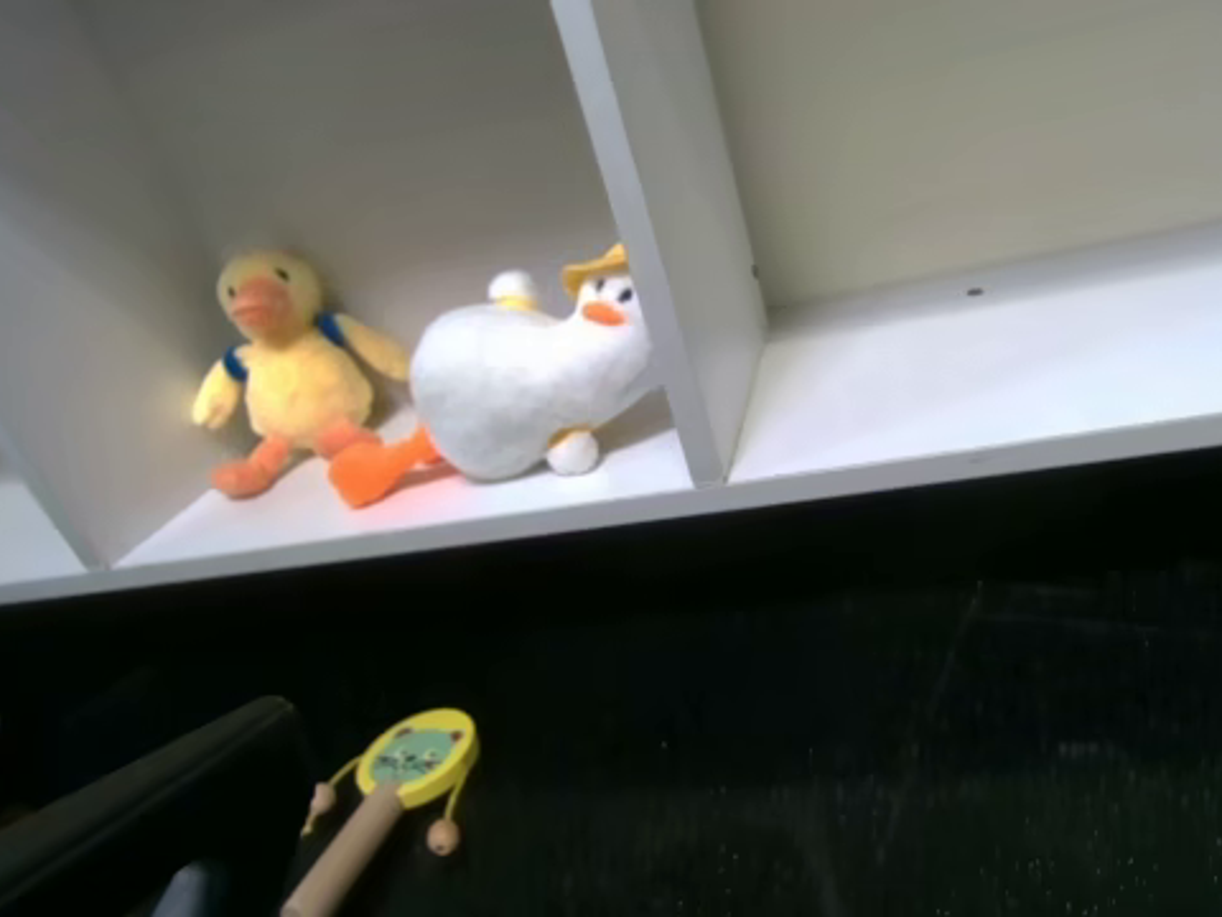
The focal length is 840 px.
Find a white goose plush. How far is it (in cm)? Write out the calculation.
Position in the image: (525, 378)
Edges: (465, 310), (507, 478)
Size in the image = sqrt((507 - 465)^2 + (478 - 310)^2) = 173 px
Actual size ≈ 7.5 cm
Distance from the camera = focal length * actual size / size in the image = 840 * 7.5 / 173 = 36.4 cm
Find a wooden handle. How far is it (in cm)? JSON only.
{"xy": [350, 854], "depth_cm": 30.2}
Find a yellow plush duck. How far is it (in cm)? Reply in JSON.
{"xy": [294, 368], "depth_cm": 45.0}
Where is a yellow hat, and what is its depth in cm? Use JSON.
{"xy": [604, 268], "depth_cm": 35.2}
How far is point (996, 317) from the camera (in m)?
0.394
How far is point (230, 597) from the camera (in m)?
0.538
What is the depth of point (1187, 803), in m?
0.254
